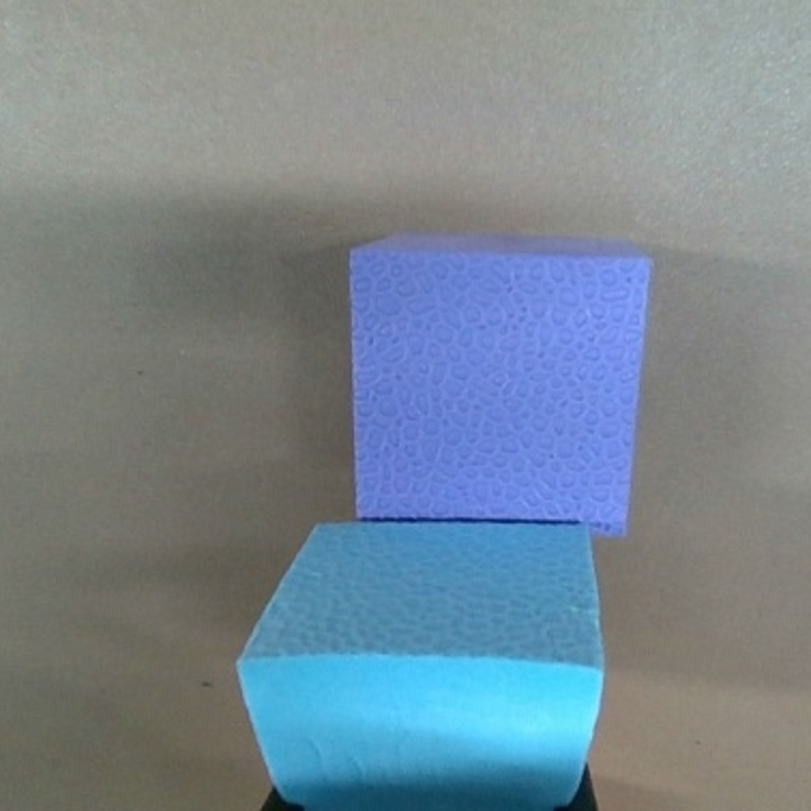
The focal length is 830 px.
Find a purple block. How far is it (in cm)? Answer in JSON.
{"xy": [496, 344], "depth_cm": 16.7}
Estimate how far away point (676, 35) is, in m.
0.200
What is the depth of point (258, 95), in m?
0.213
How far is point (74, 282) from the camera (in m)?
0.235
